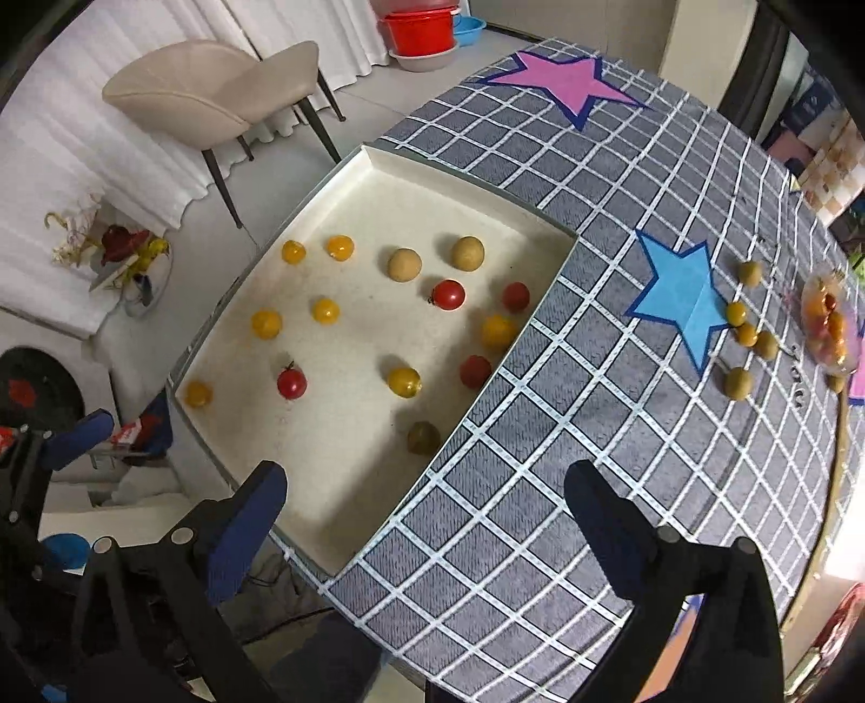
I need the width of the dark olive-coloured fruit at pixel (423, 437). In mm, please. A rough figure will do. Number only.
22
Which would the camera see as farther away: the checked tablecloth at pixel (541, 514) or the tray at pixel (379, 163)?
tray
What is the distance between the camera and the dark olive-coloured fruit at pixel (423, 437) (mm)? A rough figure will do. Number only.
207
